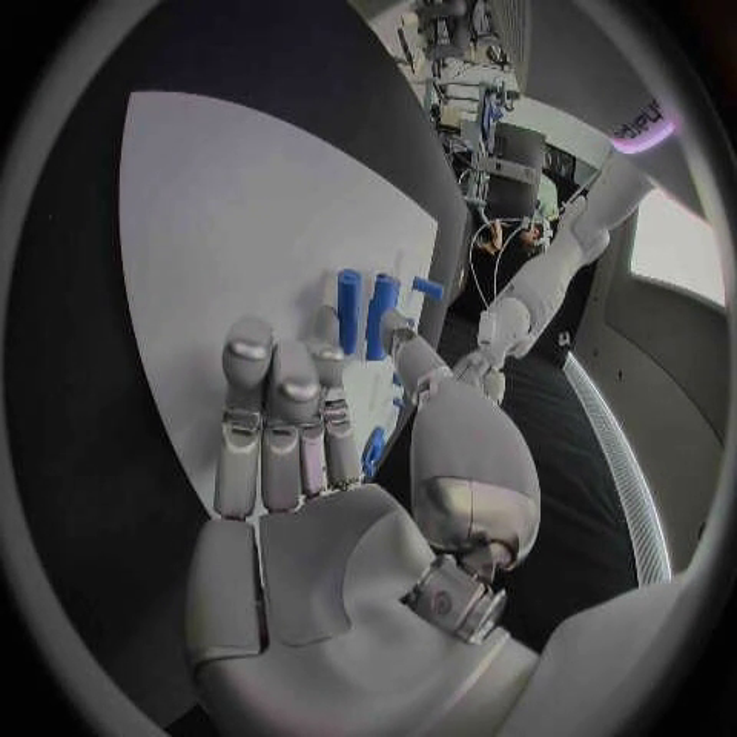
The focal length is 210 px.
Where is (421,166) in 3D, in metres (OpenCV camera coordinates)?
(0.073, -0.202, 0.207)

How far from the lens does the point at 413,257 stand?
0.26 metres

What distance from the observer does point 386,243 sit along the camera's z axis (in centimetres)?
19.2

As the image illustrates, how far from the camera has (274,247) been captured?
99mm

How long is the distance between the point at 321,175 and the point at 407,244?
153mm

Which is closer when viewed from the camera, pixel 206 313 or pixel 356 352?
pixel 206 313

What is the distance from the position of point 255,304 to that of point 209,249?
0.116 feet

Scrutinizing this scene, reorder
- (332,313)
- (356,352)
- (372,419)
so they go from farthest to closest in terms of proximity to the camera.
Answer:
(372,419) > (356,352) > (332,313)

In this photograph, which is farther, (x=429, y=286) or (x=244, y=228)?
(x=429, y=286)

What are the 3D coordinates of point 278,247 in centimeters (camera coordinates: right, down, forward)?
(-4.7, -5.3, 10.2)

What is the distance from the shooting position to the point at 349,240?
0.15 metres

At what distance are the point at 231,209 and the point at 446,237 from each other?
431 mm

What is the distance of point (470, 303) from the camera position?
7.245 feet

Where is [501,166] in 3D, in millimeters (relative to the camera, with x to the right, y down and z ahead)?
(758, -885, 776)

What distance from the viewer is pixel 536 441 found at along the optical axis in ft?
4.19

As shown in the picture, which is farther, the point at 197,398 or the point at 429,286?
the point at 429,286

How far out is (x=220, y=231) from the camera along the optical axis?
72 mm

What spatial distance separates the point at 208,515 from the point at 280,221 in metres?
0.16

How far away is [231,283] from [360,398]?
184 millimetres

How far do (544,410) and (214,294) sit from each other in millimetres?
2180

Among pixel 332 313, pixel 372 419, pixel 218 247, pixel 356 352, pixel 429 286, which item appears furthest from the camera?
pixel 372 419

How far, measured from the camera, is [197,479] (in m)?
0.09

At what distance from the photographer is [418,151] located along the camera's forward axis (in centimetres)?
19.0
